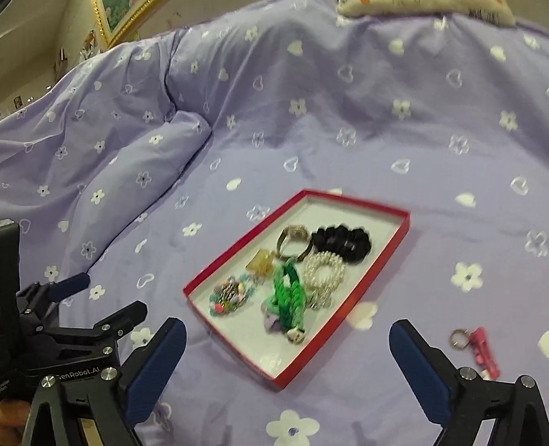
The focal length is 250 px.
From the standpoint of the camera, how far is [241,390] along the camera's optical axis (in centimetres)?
20.9

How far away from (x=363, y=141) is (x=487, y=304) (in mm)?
403

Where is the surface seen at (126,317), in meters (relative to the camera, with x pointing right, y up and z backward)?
(-0.116, -0.070, -0.161)

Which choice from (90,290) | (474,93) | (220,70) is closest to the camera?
(474,93)

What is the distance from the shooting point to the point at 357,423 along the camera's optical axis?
0.507 feet

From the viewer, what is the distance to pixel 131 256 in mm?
496

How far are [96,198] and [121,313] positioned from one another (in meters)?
0.560

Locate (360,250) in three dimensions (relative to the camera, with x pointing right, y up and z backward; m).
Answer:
(0.113, -0.036, -0.318)

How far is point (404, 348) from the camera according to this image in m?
0.085

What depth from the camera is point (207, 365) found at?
252 mm

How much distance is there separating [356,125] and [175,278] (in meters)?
0.477

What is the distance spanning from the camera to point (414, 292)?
251 millimetres

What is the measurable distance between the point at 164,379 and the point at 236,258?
319 mm

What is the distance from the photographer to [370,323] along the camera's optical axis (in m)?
0.239

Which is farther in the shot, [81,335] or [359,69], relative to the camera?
[359,69]

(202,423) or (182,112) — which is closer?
(202,423)

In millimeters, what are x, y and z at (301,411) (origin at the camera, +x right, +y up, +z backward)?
(22, -164, -174)

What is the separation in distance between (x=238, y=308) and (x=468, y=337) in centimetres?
28.4

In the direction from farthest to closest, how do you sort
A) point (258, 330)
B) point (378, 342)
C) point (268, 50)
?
point (268, 50)
point (258, 330)
point (378, 342)

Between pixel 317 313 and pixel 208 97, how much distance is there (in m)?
0.723

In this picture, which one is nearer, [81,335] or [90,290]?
[81,335]

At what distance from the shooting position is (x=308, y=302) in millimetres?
288

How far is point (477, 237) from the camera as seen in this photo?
0.869ft
